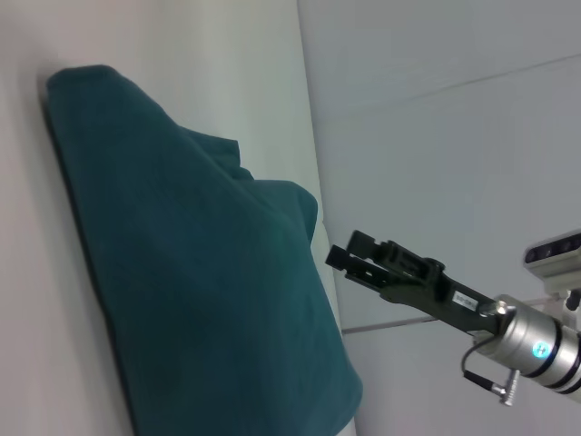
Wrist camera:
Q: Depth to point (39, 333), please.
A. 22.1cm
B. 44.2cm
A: A. 22.1cm
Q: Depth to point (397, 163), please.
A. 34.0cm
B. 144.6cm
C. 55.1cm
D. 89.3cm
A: D. 89.3cm
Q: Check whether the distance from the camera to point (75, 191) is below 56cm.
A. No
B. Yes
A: B. Yes
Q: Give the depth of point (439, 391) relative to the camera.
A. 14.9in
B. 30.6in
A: B. 30.6in
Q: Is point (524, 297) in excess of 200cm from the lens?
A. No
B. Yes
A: A. No
